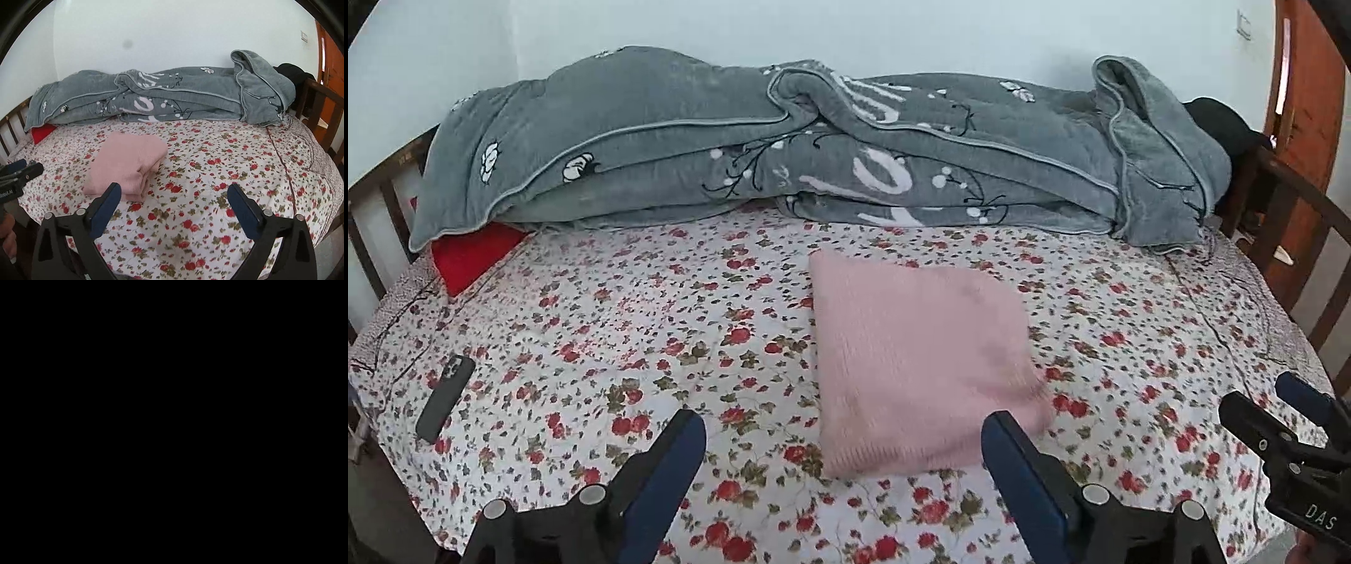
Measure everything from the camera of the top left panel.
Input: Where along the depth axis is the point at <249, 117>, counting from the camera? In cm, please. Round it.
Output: 53 centimeters
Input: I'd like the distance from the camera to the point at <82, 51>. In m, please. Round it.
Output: 0.65 meters
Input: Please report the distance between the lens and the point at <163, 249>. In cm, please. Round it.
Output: 21 centimeters
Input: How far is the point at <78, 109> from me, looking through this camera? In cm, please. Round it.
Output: 58 centimeters
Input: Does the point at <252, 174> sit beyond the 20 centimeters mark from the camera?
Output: Yep
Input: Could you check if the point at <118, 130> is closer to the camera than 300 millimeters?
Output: Nope
